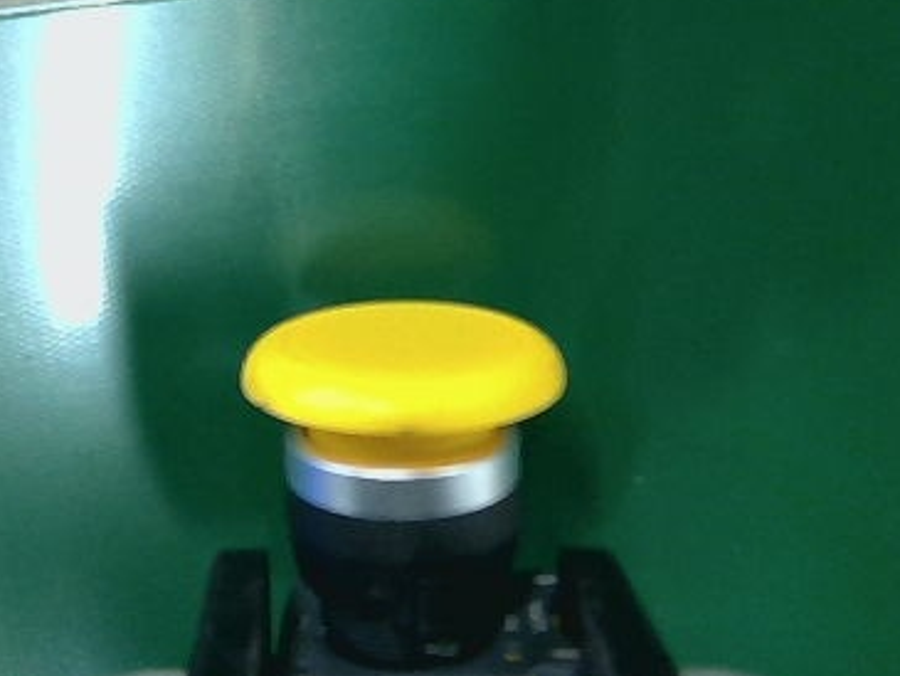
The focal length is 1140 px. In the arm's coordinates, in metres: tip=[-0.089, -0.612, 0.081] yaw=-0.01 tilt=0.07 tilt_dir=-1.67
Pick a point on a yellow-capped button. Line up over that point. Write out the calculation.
Yellow-capped button: pixel (388, 383)
Where the gripper would land: (430, 613)
Offset right in the picture ~ -0.006 m
Offset up in the picture ~ 0.038 m
Picture right, in the arm's axes = (cos(yaw), sin(yaw)) = (cos(-0.01), sin(-0.01)) = (1.000, -0.010)
Picture up, in the arm's axes = (-sin(yaw), cos(yaw)) = (0.010, 1.000)
Move = offset right * picture right + offset up * picture up = -0.006 * (1.000, -0.010) + 0.038 * (0.010, 1.000) = (-0.006, 0.038) m
Target = tip + move = (-0.089, -0.612) + (-0.006, 0.038) = (-0.095, -0.574) m
Length of the move = sqrt((-0.006)**2 + 0.038**2) = 0.038 m
Lined up already (within 0.02 m)? 0.038 >= 0.02, so no
